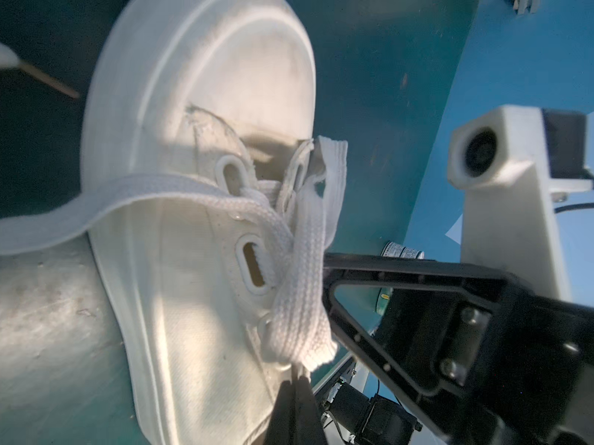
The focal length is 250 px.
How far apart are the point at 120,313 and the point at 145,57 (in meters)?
0.100

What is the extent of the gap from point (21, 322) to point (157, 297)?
0.055 m

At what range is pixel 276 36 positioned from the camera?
9.7cm

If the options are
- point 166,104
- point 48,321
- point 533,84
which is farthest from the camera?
point 533,84

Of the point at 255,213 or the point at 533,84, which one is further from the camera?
the point at 533,84

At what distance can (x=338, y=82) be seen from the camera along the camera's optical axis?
217 millimetres

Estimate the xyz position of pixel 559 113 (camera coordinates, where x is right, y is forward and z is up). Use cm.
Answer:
(10.9, 10.8, 4.2)

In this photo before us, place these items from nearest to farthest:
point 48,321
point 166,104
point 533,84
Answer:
point 166,104, point 48,321, point 533,84

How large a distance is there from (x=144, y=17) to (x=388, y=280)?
121 millimetres

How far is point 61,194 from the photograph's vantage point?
95 millimetres

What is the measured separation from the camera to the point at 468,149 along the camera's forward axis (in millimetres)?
130

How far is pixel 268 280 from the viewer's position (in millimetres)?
96

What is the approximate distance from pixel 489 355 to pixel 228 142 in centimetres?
12.3

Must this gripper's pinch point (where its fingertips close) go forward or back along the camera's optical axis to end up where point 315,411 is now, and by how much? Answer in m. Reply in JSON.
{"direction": "back", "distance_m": 0.019}

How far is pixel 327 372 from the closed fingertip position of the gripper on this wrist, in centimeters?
38.2

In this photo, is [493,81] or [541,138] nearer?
[541,138]

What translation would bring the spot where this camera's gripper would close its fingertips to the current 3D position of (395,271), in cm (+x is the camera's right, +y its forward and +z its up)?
(4.0, 0.6, 3.9)

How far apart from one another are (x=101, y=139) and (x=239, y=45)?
55 millimetres

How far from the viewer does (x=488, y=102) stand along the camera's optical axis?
52.7 cm

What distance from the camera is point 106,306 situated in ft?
0.380

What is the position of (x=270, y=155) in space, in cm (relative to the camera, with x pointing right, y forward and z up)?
(-1.2, 11.1, 2.6)

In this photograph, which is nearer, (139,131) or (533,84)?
(139,131)

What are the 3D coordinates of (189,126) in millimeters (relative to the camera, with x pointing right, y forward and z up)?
(-35, 84, 29)

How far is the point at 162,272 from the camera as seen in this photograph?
0.300 ft

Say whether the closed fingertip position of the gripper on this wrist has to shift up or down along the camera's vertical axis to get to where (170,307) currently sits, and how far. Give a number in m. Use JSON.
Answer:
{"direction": "up", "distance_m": 0.025}

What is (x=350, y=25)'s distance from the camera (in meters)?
0.209

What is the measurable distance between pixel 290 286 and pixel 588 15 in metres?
0.730
